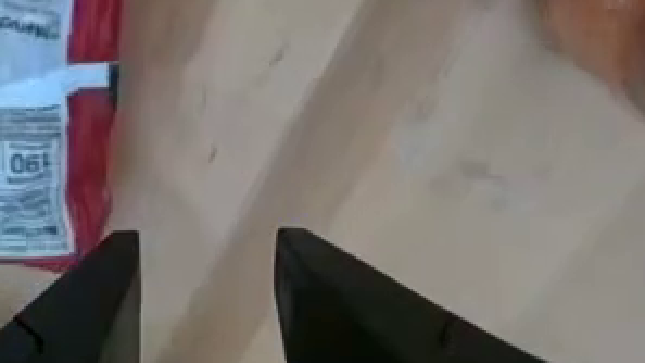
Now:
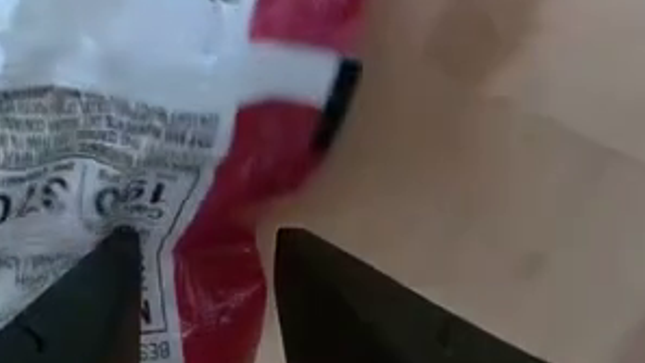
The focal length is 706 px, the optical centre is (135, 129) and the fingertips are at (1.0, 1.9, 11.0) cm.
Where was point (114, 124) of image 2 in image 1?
[11, 121]
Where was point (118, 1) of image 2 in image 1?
out of view
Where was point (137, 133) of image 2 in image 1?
[23, 122]
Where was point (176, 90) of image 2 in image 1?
[36, 94]
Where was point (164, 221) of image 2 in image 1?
[50, 166]
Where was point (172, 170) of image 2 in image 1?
[46, 137]
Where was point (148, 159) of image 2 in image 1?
[33, 134]
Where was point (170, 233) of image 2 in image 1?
[55, 171]
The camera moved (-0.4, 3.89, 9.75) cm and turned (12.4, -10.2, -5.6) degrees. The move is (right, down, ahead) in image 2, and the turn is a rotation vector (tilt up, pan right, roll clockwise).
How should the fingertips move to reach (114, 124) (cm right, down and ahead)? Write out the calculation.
In image 1: (11, 121)
Lens distortion: small
With the camera's turn undone = (11, 121) rotated by (-12.4, 10.2, 5.6) degrees = (131, 269)
Parallax in y = 269 - 124 = 145 px
Pixels from centre = 269 - 129 = 140 px
Depth = (focal length * move down - pixels from centre * move ahead) / parallax = (706 * 3.89 - 140 * 9.75) / 145 = (2746.34 - 1365) / 145 = 1381.34 / 145 = 9.5 cm
Right of the camera = (x - centre x) * depth / focal length = (114 - 135) * 9.5 / 706 = -0.3 cm
Down from the camera = (y - centre y) * depth / focal length = (124 - 129) * 9.5 / 706 = -0.1 cm
Offset = (right, down, depth) - fingertips = (-0.3, -0.1, 9.5) - (1.0, 1.9, 11.0) = (-1.3, -2.0, -1.5) cm
Between the fingers? no
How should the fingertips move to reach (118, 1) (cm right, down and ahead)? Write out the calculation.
In image 1: out of view, so can't triangulate
Estimated depth ≈ 9.1 cm
Right of the camera = (x - centre x) * depth / focal length = (118 - 135) * 9.1 / 706 = -0.2 cm
Down from the camera = (y - centre y) * depth / focal length = (1 - 129) * 9.1 / 706 = -1.6 cm
Offset = (right, down, depth) - fingertips = (-0.2, -1.6, 9.1) - (1.0, 1.9, 11.0) = (-1.2, -3.5, -1.9) cm
Between the fingers? no
